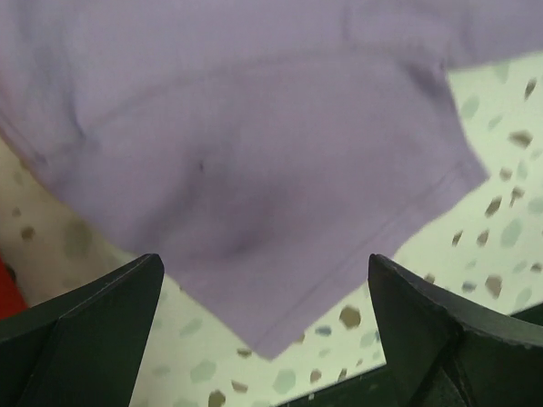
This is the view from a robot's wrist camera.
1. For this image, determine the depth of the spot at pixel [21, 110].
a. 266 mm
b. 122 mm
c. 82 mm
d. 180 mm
d.
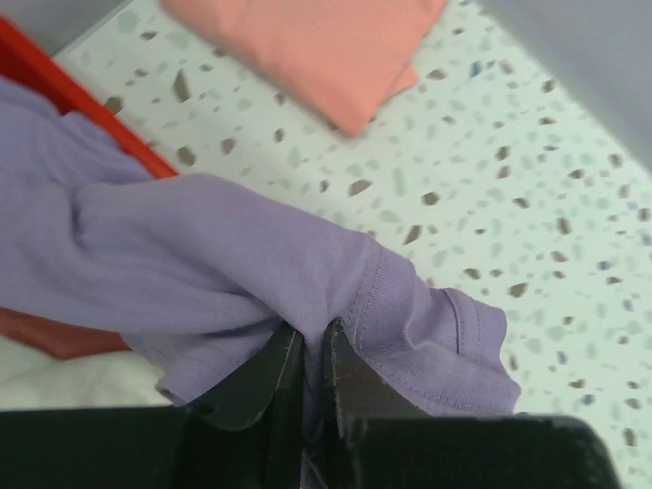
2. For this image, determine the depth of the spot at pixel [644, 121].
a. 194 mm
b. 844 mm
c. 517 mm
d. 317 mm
c.
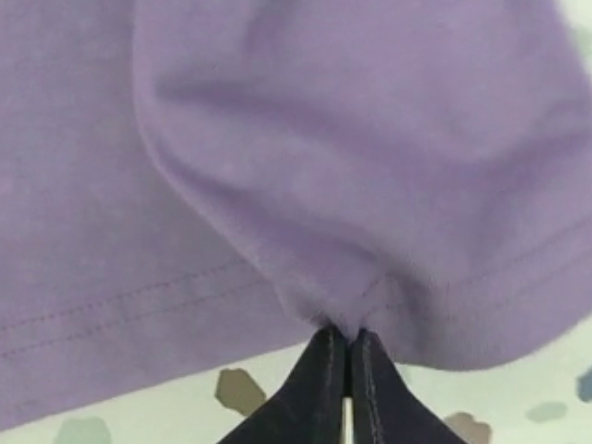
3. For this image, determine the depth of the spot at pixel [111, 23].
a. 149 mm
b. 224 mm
a.
